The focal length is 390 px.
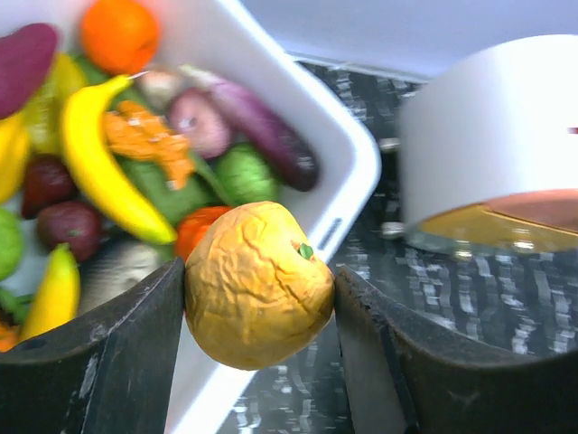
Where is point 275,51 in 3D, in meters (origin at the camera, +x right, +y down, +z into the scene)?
(-0.012, -0.145, 0.343)

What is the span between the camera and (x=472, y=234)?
0.447m

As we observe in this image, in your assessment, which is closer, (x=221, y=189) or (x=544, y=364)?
(x=544, y=364)

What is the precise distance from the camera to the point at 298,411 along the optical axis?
0.424 meters

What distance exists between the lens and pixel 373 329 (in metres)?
0.092

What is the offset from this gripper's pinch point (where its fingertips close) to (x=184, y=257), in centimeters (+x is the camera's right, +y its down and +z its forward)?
(-8.0, 1.5, 18.9)

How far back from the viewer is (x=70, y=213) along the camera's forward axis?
30.6 centimetres

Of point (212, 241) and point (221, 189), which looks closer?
point (212, 241)

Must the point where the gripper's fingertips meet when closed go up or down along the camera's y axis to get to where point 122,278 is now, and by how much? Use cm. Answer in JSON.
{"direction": "down", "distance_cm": 3.4}

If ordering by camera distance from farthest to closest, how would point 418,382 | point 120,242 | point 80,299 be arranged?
point 120,242 → point 80,299 → point 418,382

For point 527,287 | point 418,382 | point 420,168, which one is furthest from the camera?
point 527,287

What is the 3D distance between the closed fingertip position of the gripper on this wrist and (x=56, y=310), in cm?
21.7

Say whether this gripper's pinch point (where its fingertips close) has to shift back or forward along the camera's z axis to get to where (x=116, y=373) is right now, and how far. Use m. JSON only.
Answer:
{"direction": "back", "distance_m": 0.071}

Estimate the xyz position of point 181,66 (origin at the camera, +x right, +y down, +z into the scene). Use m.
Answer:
(-0.103, -0.144, 0.367)

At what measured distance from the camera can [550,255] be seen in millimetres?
716

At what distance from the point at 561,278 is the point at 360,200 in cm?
57.4

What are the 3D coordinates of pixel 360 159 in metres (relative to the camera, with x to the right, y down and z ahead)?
(0.064, -0.051, 0.356)

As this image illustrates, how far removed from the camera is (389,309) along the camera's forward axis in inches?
3.88

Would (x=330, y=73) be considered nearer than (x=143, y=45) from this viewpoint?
No

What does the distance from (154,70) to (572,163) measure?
0.400 meters

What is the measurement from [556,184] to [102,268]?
0.400 metres

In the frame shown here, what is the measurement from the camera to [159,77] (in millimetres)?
390

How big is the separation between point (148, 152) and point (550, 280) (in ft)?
2.299

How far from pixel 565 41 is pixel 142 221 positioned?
1.427ft

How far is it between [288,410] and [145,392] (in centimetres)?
36.5

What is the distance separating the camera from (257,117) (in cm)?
36.3

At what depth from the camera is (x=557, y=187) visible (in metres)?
0.350
